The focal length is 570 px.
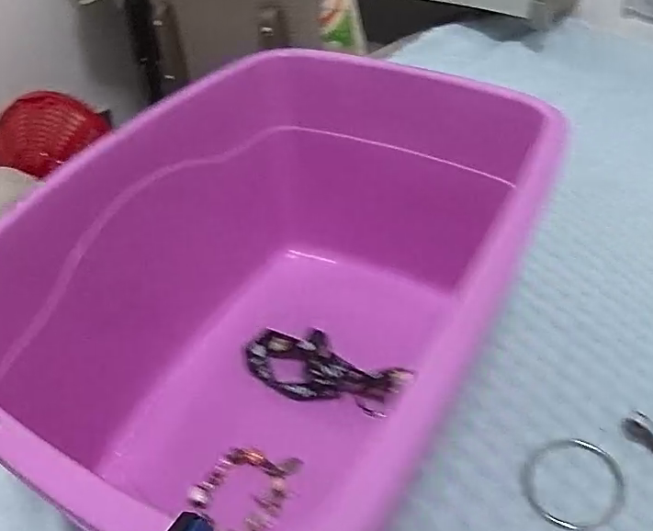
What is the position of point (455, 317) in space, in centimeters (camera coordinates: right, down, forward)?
(4.7, 1.9, 20.2)

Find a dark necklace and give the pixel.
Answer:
(315, 371)

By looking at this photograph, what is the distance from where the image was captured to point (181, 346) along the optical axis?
42.9cm

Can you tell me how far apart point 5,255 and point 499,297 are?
252 millimetres

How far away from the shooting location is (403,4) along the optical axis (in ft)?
3.531

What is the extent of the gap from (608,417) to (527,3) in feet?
2.722

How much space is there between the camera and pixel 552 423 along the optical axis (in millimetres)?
370

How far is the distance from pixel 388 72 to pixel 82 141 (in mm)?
801

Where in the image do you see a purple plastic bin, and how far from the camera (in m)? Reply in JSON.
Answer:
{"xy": [517, 225], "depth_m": 0.247}

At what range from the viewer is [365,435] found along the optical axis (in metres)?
0.372

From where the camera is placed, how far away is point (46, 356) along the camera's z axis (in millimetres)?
309

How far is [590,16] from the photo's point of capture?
3.978 feet

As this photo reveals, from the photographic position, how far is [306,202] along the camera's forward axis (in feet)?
1.641

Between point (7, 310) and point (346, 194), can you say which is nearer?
point (7, 310)

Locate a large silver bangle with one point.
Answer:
[572, 484]

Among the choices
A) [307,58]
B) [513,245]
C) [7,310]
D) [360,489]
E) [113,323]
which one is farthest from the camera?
[307,58]

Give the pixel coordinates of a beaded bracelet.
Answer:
(249,490)

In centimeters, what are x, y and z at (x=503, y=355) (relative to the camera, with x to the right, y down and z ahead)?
(13.9, 6.9, 42.4)

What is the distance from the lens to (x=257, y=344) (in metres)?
0.425

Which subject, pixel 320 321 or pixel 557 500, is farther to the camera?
pixel 320 321

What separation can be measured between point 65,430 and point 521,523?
301 millimetres
